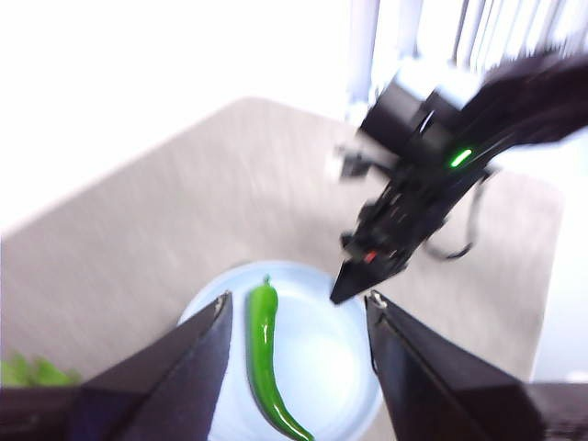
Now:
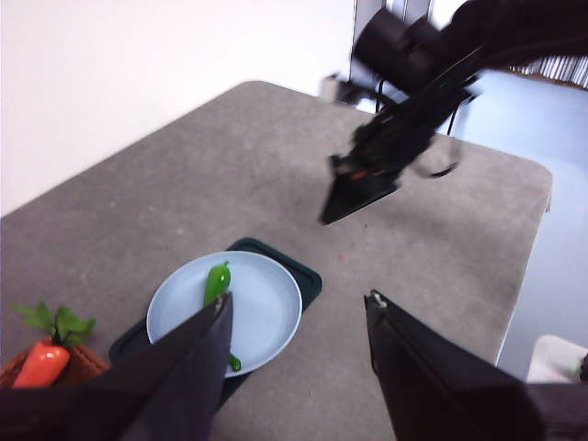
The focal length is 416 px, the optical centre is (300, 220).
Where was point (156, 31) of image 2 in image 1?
[147, 46]
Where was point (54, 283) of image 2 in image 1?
[36, 322]
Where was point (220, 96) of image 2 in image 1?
[216, 113]
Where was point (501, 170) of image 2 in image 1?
[512, 188]
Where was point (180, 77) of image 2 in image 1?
[173, 94]
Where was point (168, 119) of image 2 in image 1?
[161, 138]
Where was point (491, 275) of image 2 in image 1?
[511, 305]
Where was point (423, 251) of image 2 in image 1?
[436, 279]
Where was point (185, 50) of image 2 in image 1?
[178, 65]
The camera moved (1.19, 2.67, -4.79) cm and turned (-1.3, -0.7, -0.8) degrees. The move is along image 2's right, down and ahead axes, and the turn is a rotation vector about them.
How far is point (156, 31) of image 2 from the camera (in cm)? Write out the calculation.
In image 1: (147, 46)
Lens distortion: small
Corrected for the turn = (147, 46) rotated by (1.3, 0.7, 0.8) degrees = (154, 33)
Shift in x = 154 - 156 = -2 px, too small to triangulate
Depth ~ 84.1 cm
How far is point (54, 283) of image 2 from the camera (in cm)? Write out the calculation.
In image 1: (36, 322)
Lens distortion: small
Corrected for the turn = (36, 322) rotated by (1.3, 0.7, 0.8) degrees = (43, 308)
Shift in y = 308 - 283 = 25 px
Pixels from centre = 308 - 220 = 88 px
Depth = (focal length * move down - pixels from centre * move ahead) / shift = (416 * 2.67 - 88 * (-4.79)) / 25 = (1110.72 - (-421.52)) / 25 = 1532.24 / 25 = 61.3 cm
